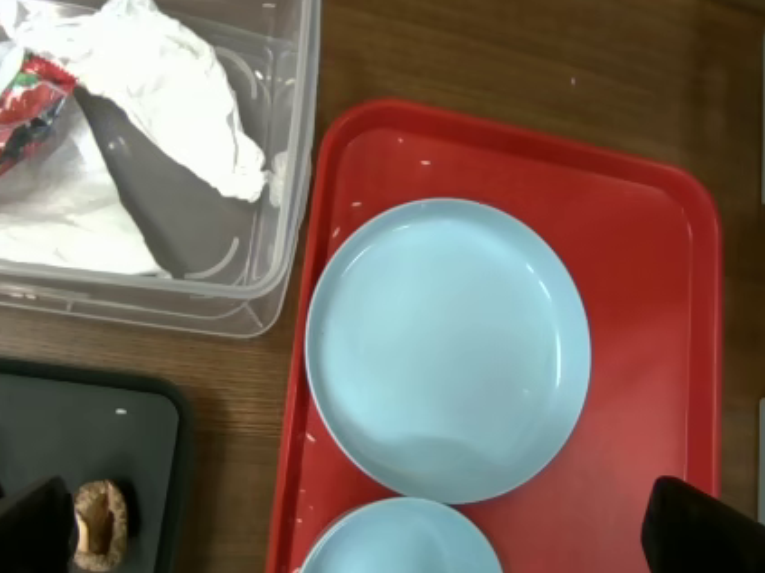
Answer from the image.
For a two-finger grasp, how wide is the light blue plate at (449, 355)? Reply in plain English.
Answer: Approximately 7.2 in.
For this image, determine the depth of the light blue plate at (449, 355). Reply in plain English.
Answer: It's about 14.7 in away.
